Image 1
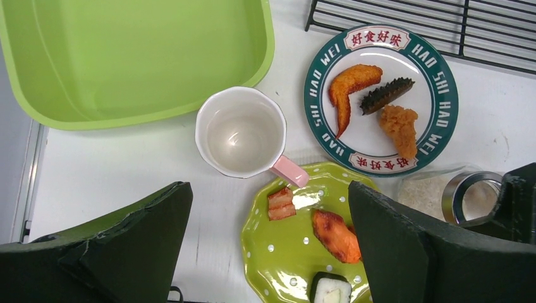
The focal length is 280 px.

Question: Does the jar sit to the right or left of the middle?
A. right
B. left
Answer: A.

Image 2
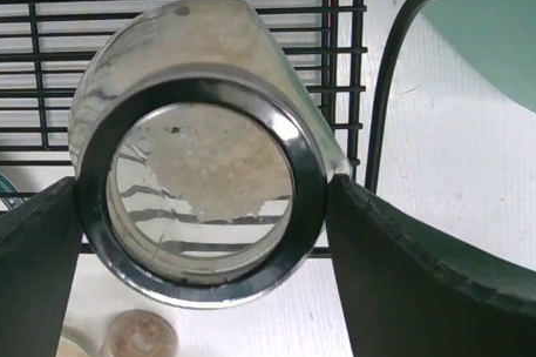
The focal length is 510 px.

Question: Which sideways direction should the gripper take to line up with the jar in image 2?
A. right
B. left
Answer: B.

